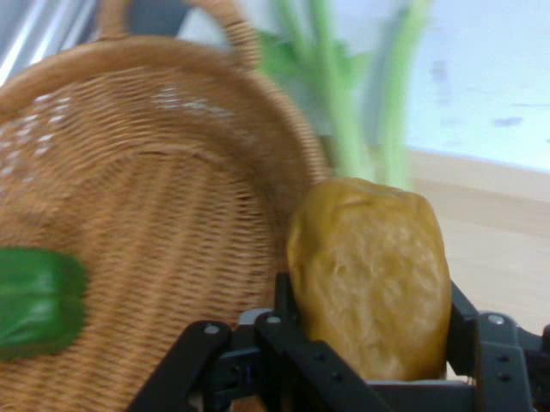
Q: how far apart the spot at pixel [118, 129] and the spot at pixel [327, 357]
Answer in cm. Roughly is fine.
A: 31 cm
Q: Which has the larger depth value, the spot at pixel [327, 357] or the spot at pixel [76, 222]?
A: the spot at pixel [76, 222]
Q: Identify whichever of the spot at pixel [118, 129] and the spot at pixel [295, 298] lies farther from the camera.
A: the spot at pixel [118, 129]
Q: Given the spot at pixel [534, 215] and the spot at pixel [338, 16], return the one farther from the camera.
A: the spot at pixel [338, 16]
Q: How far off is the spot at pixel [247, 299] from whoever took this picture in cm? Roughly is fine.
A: 34 cm
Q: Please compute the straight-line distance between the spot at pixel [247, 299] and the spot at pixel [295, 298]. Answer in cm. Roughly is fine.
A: 19 cm
